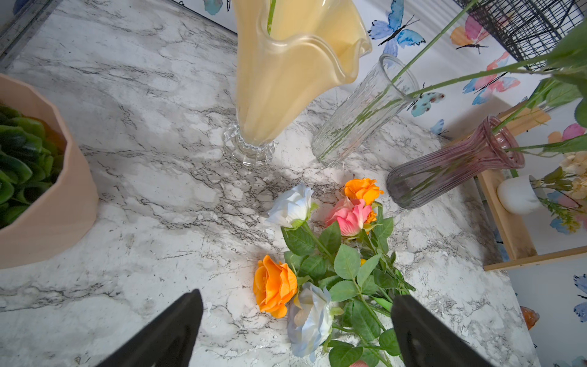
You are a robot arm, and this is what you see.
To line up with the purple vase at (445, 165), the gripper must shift right.
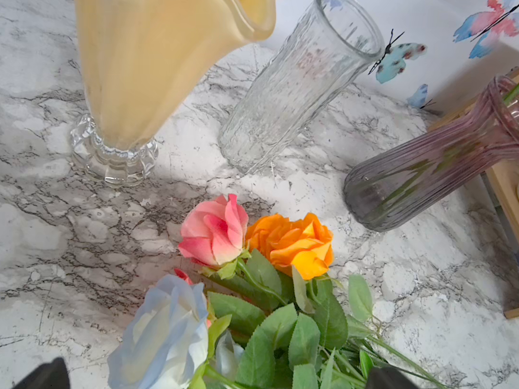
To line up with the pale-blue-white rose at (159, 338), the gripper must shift left.
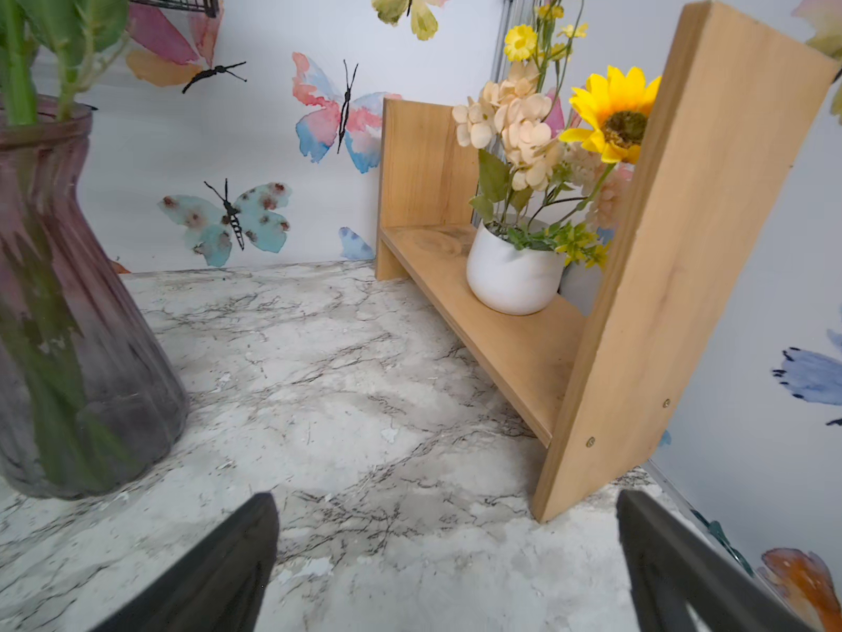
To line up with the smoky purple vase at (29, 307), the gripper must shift left.
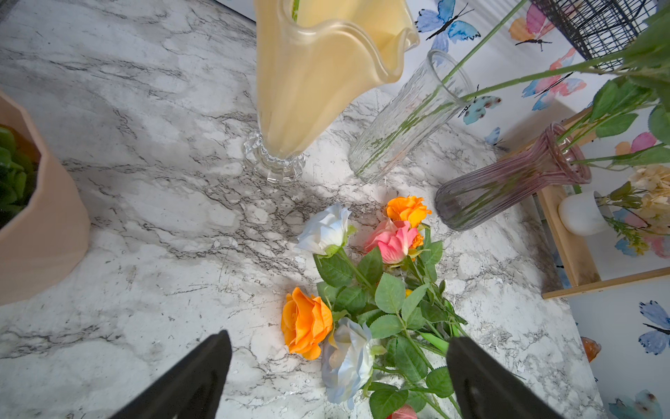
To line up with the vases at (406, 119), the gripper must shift right.
